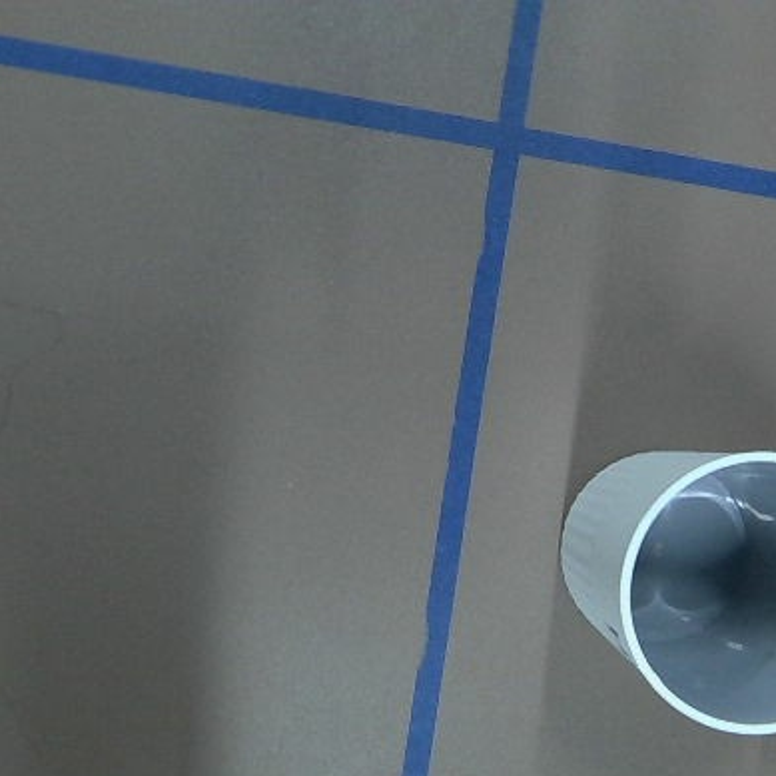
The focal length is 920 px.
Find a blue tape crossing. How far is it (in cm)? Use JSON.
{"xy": [501, 136], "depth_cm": 34.9}
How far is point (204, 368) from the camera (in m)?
0.344
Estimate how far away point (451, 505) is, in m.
0.356
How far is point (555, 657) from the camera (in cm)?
36.4
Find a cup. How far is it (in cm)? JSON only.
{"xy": [745, 589], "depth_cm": 35.9}
